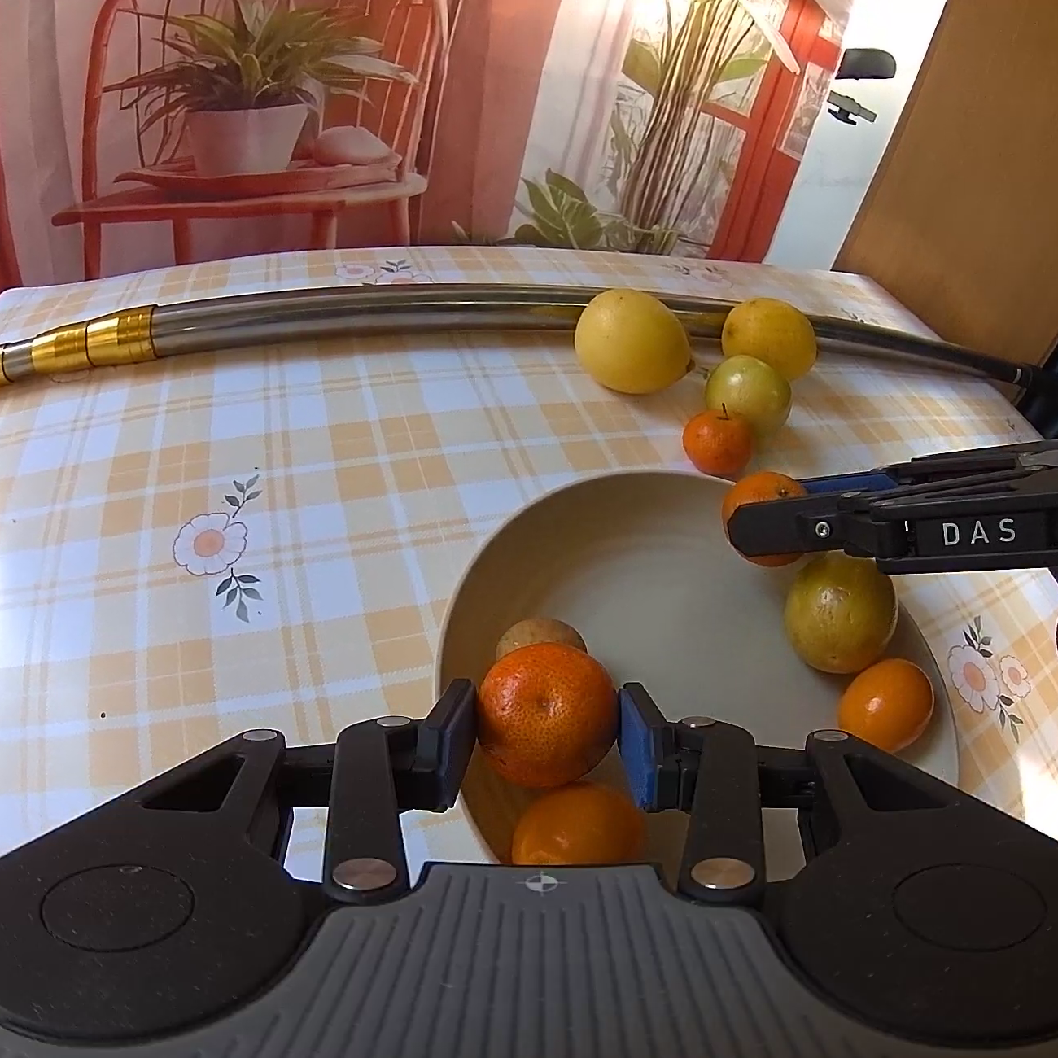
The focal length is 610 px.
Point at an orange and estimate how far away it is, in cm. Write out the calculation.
Position in the image: (547, 703)
Edges: (547, 642), (547, 786)
Size in pixels = 786 − 642 = 144 px
True size ≈ 3.6 cm
Depth = focal length × true size / size in pixels = 610 × 3.6 / 144 = 15.2 cm
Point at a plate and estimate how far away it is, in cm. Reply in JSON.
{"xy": [628, 556], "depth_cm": 24.1}
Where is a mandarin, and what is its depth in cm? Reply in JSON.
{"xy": [886, 706], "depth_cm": 18.8}
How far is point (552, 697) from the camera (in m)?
0.141
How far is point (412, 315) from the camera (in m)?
0.312
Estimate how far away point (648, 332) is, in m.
0.293
